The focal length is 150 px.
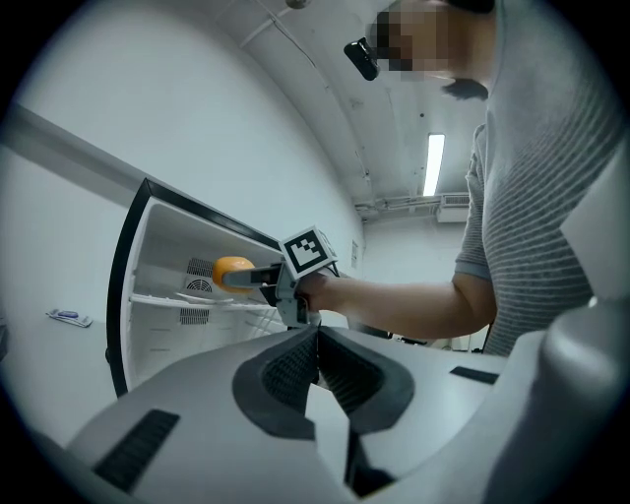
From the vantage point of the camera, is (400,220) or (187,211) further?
(400,220)

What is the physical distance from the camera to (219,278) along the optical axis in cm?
24.9

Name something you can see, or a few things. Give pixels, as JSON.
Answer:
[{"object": "wire shelf", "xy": [197, 303]}, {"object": "fruit", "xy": [232, 266]}]

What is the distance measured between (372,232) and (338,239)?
3.924 ft

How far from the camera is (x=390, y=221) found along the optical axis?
2.50 meters

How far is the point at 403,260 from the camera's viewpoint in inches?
89.39

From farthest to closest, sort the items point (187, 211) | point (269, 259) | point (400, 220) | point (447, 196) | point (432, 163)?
point (400, 220)
point (447, 196)
point (432, 163)
point (269, 259)
point (187, 211)

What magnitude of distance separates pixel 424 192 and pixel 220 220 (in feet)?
6.74

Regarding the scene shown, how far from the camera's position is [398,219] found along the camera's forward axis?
243.9 cm

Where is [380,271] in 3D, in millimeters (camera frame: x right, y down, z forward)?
(1119, 359, 2414)

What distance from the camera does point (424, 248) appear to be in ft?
7.01

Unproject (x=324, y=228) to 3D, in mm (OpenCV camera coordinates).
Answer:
(94, -217, 1488)

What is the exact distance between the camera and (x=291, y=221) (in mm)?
1119

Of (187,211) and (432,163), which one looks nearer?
(187,211)

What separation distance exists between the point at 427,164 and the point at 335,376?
71.47 inches

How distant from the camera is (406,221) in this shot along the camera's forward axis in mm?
2360

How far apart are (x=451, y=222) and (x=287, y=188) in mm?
2663

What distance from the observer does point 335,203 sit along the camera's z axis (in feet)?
5.74
